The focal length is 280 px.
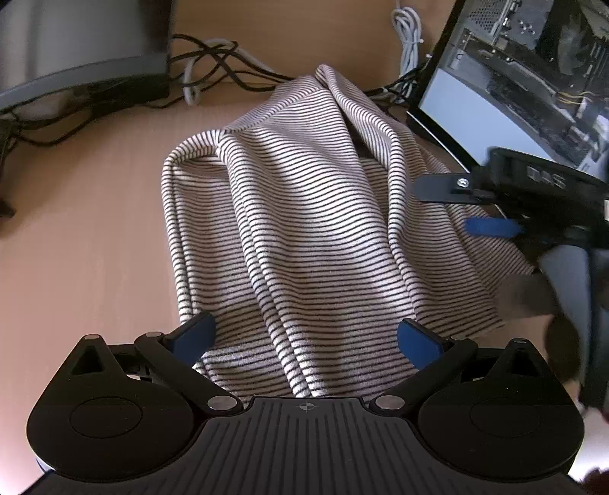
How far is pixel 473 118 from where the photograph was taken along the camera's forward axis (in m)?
0.316

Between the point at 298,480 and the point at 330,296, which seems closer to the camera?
the point at 298,480

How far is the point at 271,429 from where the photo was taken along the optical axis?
5.2 centimetres

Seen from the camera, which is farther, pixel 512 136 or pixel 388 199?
pixel 512 136

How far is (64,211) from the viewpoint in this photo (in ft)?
0.564

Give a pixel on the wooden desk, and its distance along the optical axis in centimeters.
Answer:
(83, 236), 16.6 centimeters

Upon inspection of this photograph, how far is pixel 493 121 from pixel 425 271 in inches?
10.45

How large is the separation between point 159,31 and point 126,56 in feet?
0.104

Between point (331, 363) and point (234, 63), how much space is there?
1.259 feet

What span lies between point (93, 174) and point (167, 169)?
0.087m

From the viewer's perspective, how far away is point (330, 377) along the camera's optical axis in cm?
13.6

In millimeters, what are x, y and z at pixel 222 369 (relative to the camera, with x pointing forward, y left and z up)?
(135, 43, -61)

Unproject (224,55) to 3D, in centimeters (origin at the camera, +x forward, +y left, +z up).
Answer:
(27.2, 9.6, 23.7)

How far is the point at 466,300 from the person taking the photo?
0.608 feet

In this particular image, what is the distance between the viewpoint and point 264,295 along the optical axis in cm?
16.1

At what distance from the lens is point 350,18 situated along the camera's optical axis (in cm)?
32.5

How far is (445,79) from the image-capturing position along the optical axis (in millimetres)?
342

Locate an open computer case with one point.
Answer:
(525, 77)
